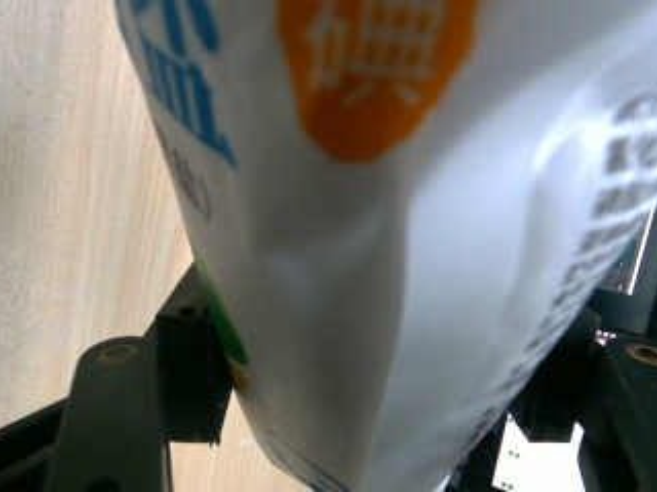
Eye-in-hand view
Is the pouch at pixel (x=413, y=206) more in the foreground than point (x=140, y=113)? Return a boolean. True
What is the distance between the camera and point (x=399, y=298)? Give it in centimeters. Use a full sentence. Measured from the camera, point (x=399, y=298) is 4.8 cm away.
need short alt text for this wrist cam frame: A white printed plastic bag between black gripper fingers, above a light wood-grain surface.
Would you say point (x=200, y=156) or point (x=417, y=470) is farther from the camera? Use a full sentence. Comparing how far point (x=200, y=156) and point (x=417, y=470) are from the camera, the farther is point (x=417, y=470).
Given point (x=565, y=367) and point (x=294, y=87), return the one closer to the camera. Use a full sentence. Of the two, point (x=565, y=367) and point (x=294, y=87), the one nearest the camera is point (x=294, y=87).
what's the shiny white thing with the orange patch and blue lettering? A plastic packaging bag
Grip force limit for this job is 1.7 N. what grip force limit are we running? The grip force limit is 1.7 N.
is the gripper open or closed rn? Open, around a bag
